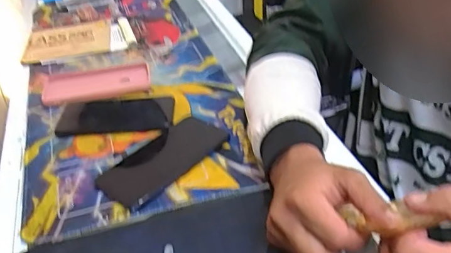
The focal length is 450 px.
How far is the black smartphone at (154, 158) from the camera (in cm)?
54.1
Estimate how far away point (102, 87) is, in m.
0.683
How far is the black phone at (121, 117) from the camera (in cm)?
62.0
